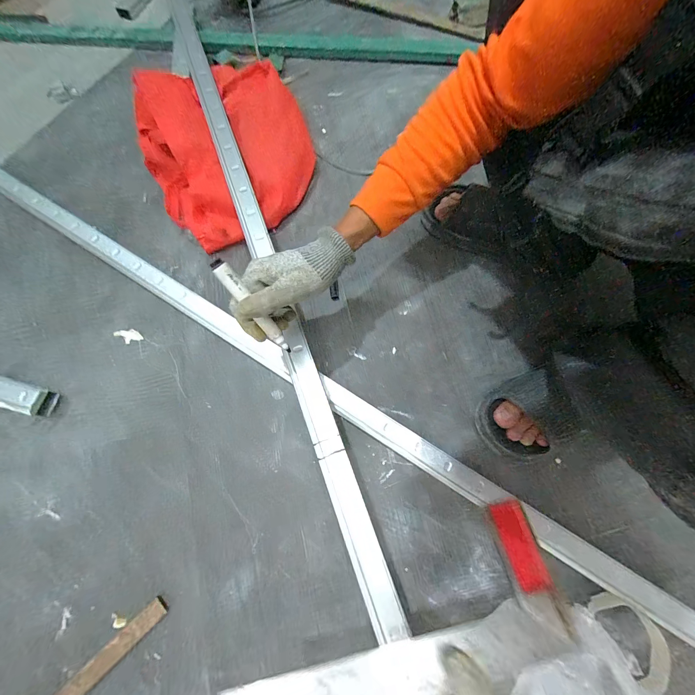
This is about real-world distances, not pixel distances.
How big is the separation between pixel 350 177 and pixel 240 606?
0.743 meters

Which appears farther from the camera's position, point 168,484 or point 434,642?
point 168,484

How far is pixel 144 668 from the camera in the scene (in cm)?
39.2

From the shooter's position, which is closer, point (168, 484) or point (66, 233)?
point (168, 484)

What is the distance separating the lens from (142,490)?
1.460 feet

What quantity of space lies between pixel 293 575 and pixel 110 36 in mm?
1162

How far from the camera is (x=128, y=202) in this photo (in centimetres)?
59.7

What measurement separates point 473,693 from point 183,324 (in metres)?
0.565

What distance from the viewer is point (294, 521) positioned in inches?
17.53

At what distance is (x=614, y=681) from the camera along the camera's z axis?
37.1 cm

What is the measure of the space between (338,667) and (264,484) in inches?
9.58

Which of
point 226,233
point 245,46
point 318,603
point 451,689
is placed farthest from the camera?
point 245,46

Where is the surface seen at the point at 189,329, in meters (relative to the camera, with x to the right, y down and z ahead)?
(-0.270, -0.031, 0.519)

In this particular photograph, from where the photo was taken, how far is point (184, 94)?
0.601 metres

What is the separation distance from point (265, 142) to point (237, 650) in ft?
2.669

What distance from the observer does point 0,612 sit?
1.363ft

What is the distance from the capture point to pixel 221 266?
302mm

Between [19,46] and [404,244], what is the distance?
1032 millimetres

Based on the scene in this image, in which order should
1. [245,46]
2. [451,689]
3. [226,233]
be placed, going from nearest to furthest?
1. [451,689]
2. [226,233]
3. [245,46]

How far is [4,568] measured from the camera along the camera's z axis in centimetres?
42.8

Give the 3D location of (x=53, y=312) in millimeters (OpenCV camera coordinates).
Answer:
(-524, -62, 540)

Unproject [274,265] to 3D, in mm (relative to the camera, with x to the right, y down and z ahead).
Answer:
(-81, -90, 334)

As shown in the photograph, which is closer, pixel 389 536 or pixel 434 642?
pixel 434 642
